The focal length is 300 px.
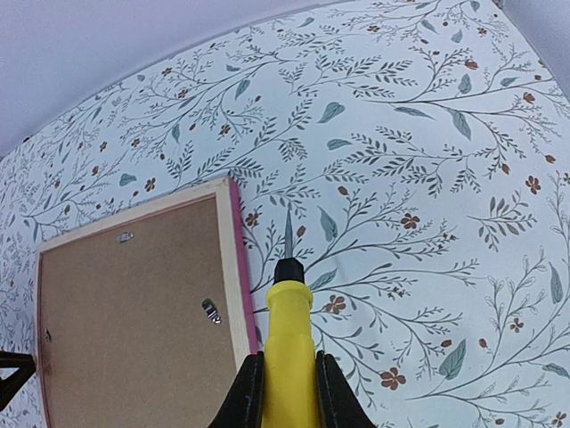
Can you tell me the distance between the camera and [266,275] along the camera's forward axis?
254 millimetres

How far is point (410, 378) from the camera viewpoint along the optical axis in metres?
0.194

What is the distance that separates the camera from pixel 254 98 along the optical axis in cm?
32.6

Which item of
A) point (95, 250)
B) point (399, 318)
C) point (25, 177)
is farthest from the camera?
point (25, 177)

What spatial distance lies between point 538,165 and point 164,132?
1.363 ft

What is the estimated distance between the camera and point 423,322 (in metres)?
0.206

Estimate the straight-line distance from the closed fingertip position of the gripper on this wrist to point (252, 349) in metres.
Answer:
0.143

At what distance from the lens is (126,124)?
0.383 meters

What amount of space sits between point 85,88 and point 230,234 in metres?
0.472

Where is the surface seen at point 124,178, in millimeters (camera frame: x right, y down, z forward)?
(-205, -42, 345)

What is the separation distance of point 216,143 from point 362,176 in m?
0.160

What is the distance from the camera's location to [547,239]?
7.57 inches

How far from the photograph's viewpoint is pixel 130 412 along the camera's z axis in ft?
0.745

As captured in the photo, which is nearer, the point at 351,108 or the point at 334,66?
the point at 351,108

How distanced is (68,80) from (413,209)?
23.82 inches

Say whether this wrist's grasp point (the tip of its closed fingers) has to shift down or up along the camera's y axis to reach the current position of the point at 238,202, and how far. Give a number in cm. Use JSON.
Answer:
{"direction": "up", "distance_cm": 6.1}

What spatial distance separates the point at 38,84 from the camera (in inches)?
16.38

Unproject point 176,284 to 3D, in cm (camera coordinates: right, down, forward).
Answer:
(-10.0, 6.6, 25.9)

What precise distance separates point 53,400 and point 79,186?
302 millimetres

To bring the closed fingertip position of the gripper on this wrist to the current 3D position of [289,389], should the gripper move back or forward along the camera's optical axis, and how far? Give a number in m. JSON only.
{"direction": "back", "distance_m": 0.023}

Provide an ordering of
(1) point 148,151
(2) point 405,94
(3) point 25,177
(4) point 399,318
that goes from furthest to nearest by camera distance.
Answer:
1. (3) point 25,177
2. (1) point 148,151
3. (2) point 405,94
4. (4) point 399,318

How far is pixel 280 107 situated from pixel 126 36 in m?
0.312

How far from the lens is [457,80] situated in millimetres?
265

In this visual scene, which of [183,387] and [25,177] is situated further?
[25,177]

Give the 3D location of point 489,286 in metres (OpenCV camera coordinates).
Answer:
(0.160, 0.059, 0.198)

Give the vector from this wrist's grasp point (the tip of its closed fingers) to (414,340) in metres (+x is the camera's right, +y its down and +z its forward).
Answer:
(0.096, 0.045, 0.110)

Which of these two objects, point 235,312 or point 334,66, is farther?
point 334,66
